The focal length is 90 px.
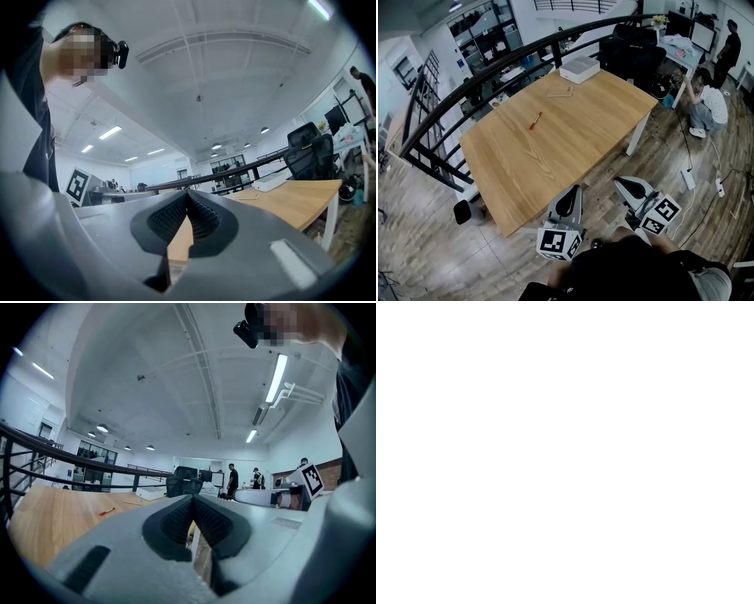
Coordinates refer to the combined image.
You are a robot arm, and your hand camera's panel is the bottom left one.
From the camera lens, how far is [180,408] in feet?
10.699

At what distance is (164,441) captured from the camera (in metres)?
6.139

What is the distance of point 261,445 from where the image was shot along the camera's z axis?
4.367 metres

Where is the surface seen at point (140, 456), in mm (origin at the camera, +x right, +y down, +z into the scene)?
(-3820, 354, 6165)

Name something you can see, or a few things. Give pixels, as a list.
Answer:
- red pen (107,512)
- desk (53,509)

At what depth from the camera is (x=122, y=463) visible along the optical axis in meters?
5.820

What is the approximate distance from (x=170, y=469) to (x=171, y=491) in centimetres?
466.8

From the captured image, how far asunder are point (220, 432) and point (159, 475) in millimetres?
4073

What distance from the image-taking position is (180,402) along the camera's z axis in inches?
121.79

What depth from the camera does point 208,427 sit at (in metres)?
4.653

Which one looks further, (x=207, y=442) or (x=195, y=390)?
(x=207, y=442)

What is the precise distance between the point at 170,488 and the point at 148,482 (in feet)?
17.414

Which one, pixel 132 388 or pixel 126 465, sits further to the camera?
pixel 126 465

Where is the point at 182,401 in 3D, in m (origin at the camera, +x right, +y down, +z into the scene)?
(-0.359, -1.911, 3.111)

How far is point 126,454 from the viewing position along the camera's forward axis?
6.115 metres

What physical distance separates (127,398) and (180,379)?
237.2 cm

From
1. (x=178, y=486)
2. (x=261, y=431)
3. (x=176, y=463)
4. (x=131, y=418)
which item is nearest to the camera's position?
(x=178, y=486)

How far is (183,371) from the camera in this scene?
6.434ft
